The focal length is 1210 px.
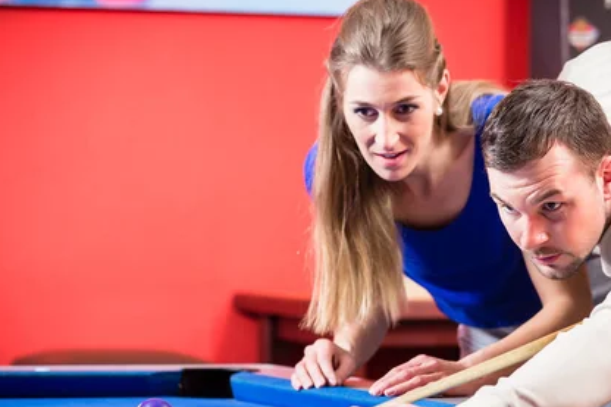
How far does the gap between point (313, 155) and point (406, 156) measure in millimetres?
378

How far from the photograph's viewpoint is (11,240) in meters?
4.41

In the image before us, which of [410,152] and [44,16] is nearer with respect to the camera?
[410,152]

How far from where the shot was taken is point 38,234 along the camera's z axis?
14.5 feet

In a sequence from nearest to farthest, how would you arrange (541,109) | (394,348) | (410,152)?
(541,109) < (410,152) < (394,348)

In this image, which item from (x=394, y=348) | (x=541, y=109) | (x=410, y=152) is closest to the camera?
(x=541, y=109)

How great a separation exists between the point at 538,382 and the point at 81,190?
2.92 metres

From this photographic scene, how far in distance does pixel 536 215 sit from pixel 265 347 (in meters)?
2.45

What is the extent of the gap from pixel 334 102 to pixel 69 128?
2091 millimetres

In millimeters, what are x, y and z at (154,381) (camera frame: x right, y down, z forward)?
(-337, 398, 2719)

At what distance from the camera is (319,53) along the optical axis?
4.61 meters

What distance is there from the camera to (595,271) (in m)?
2.99

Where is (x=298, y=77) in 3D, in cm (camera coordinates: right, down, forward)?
(-2, -48, 463)

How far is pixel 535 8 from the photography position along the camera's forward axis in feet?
15.2

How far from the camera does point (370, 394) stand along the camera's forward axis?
2.24 m

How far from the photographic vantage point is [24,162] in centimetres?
444

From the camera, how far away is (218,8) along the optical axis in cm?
452

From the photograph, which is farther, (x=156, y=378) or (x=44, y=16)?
(x=44, y=16)

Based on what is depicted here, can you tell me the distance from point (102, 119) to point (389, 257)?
2.12 m

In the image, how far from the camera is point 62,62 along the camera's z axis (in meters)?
4.47

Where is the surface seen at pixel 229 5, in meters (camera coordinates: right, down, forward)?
(-0.28, -0.74, 4.53)

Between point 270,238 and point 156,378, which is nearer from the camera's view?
point 156,378

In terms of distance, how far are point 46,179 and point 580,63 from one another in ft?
8.02
